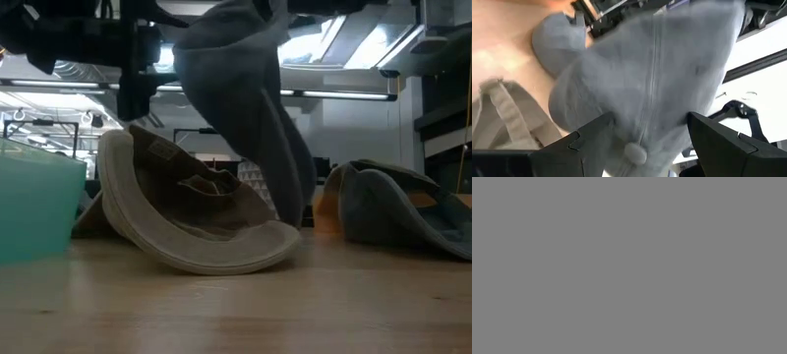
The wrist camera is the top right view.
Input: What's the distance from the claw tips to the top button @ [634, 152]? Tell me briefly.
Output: That's about 2.4 centimetres.
